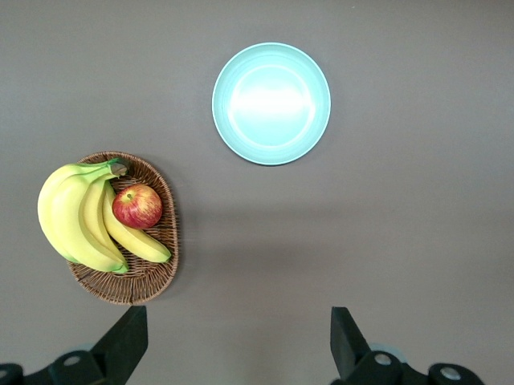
<question>What about the pale mint-green plate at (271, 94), within 1000 mm of the jaw tips? Reply YES or NO.</question>
<answer>YES</answer>
<question>Align with the red-yellow apple: left or right?</question>
<answer>left</answer>
<question>How much more must the gripper move forward for its fingers to be level with the red-yellow apple (millimeters)? Digits only.</question>
<answer>334</answer>
<question>Tell me the up/down offset of the red-yellow apple relative to the end effector's line of sight in the wrist image. (in millimeters) Digits only. Positive means up.</question>
<answer>+19</answer>
